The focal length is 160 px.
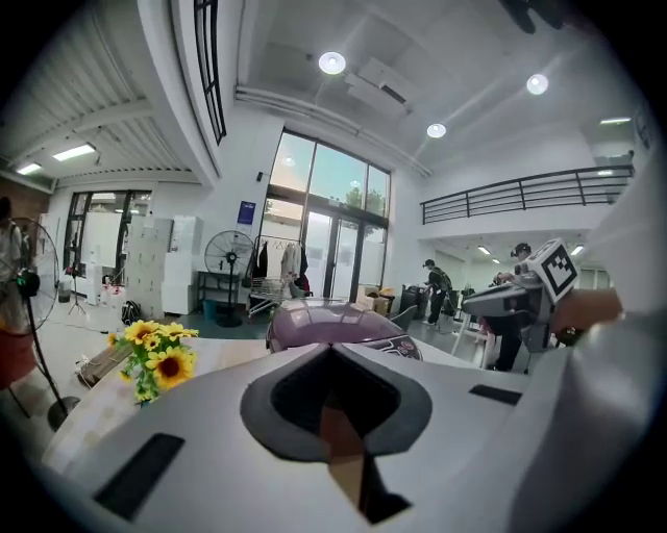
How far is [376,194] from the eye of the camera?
15.271ft

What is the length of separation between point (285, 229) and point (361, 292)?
8.327 ft

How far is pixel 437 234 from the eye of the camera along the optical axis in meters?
4.468

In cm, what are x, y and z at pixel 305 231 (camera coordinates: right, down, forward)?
(-57.4, -84.8, 367.3)

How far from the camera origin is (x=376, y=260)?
4697mm

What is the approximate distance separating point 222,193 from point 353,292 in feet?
12.878

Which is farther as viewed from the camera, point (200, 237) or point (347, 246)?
point (347, 246)

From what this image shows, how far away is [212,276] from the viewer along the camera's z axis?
239.6 centimetres

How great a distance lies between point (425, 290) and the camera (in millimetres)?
3782

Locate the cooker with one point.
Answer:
(331, 321)

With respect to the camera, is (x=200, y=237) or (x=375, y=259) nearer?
(x=200, y=237)

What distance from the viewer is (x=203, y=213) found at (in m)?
2.488

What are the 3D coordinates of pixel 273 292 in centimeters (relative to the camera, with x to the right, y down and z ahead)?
(-114.8, 50.7, 309.0)

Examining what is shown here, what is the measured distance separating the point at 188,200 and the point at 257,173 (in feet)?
5.037

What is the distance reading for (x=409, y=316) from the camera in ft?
4.116

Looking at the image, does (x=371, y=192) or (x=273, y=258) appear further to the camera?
(x=371, y=192)

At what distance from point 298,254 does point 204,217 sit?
201.3cm

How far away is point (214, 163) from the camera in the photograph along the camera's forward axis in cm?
212.7
